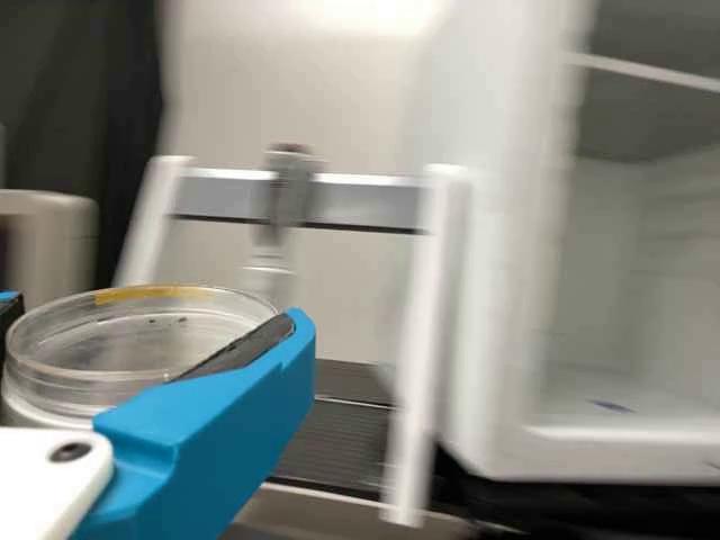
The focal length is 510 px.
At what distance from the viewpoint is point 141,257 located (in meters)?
0.451

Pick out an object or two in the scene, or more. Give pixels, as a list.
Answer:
- petri dish (125,339)

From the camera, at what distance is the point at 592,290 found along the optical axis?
0.574 metres

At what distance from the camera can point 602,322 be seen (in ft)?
1.878

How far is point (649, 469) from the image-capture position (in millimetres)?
290

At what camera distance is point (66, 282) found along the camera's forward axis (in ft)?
1.352

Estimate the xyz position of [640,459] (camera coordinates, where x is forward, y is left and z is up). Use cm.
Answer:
(29.0, -16.0, -10.8)

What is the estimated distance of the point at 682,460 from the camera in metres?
0.293

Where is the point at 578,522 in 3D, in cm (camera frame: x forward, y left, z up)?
(28.5, -12.3, -14.2)

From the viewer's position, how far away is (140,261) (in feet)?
1.477

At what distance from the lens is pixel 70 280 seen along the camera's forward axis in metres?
0.416
